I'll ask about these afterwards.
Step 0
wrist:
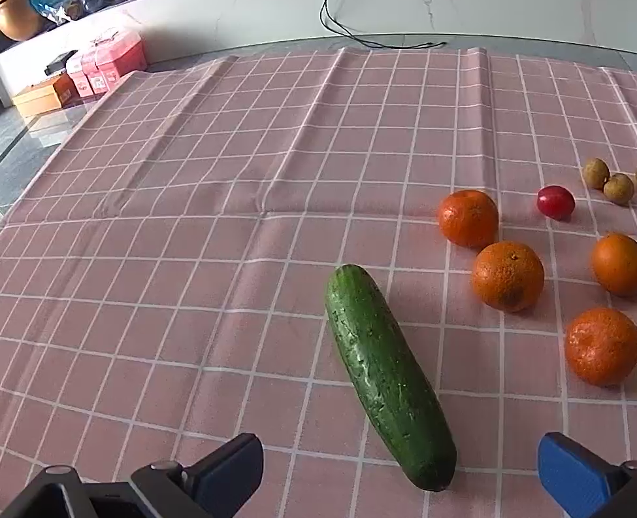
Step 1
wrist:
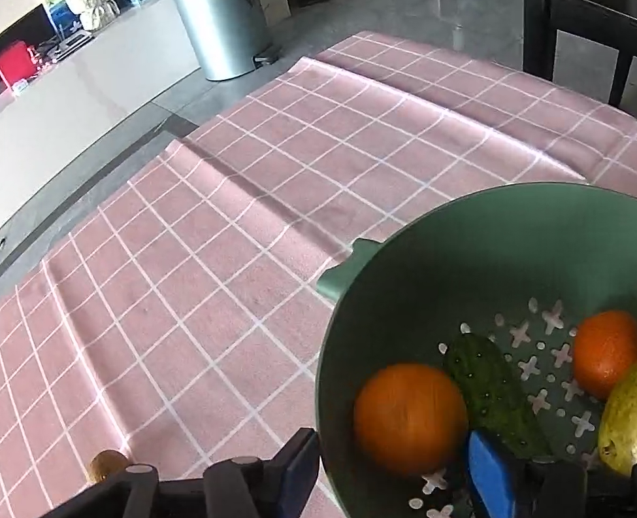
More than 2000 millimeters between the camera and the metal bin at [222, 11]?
no
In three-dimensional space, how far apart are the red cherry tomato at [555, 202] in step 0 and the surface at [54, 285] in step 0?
443 millimeters
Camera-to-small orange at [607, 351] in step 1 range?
194 millimeters
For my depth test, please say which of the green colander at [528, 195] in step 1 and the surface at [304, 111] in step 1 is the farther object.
the surface at [304, 111] in step 1
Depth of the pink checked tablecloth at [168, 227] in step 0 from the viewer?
429 millimeters
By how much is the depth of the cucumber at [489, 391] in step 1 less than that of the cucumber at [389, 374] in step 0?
57 millimeters
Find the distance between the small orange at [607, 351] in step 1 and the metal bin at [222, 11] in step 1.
1436 millimeters
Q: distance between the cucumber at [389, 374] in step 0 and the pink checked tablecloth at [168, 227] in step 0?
265 millimeters
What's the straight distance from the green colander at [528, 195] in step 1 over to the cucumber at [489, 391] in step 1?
96 millimeters
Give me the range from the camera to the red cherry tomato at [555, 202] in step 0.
344 millimeters
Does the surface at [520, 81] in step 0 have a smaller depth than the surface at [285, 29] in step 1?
yes
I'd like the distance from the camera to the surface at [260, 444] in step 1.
256 millimeters
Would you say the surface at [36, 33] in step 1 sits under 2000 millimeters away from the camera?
yes
